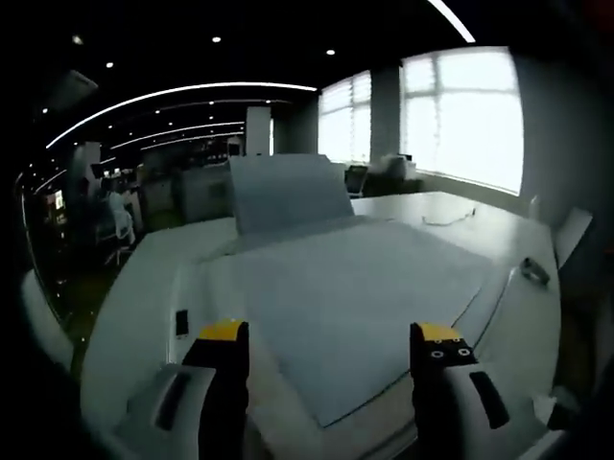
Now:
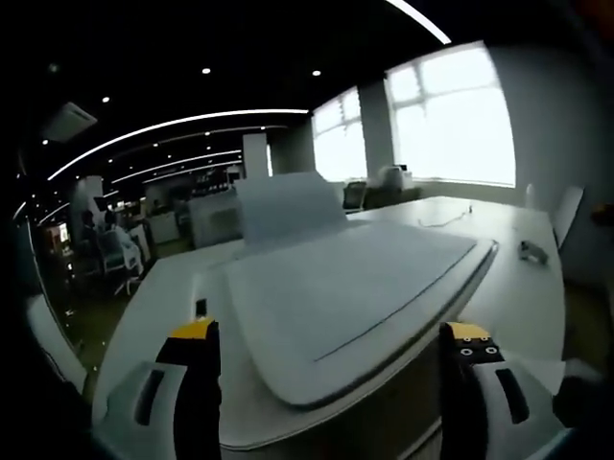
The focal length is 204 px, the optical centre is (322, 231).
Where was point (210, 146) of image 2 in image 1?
[213, 115]
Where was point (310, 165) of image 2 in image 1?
[312, 143]
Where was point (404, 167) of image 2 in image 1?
[409, 157]
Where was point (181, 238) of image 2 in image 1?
[175, 208]
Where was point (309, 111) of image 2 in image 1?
[317, 89]
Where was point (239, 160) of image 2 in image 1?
[241, 131]
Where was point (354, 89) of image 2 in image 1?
[367, 73]
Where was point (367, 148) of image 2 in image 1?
[373, 133]
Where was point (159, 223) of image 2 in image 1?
[154, 192]
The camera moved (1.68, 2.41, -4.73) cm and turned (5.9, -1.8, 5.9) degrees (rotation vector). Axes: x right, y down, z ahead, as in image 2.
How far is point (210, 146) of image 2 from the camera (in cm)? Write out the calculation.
In image 1: (213, 115)
Lens distortion: too large to triangulate
Depth by eye ≈ 458.9 cm
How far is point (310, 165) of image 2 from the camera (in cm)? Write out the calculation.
In image 1: (312, 143)
Lens distortion: too large to triangulate
Depth by eye ≈ 478.2 cm
